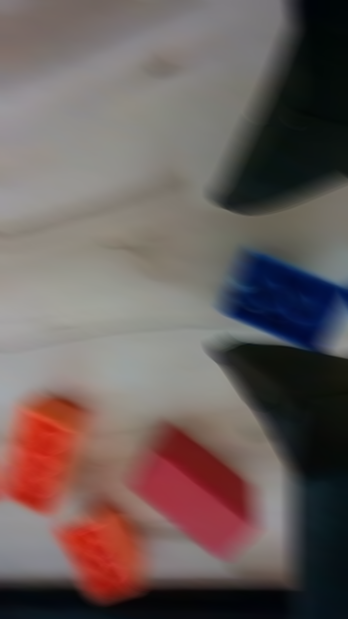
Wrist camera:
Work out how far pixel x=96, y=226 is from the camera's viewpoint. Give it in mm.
178 mm.
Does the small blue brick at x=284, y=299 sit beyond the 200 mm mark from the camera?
Nope.
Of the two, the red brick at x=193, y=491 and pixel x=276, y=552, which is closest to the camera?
The red brick at x=193, y=491.
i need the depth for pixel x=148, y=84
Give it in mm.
161 mm.
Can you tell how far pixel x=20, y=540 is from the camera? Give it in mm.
225 mm.
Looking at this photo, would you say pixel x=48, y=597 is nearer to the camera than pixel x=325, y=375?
Nope.
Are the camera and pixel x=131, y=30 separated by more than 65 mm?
Yep.
